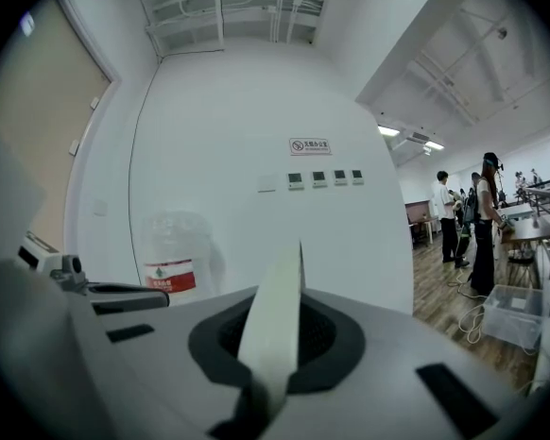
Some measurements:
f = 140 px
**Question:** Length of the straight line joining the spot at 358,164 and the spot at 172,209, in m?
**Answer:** ~1.089 m

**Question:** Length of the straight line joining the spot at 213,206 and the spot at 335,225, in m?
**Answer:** ~0.624 m

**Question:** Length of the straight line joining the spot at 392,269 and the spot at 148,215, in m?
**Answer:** ~1.455 m

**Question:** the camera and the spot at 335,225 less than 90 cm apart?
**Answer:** yes

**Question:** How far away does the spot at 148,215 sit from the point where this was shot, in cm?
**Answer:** ~61.0 cm

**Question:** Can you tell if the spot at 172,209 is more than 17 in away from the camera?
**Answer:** yes

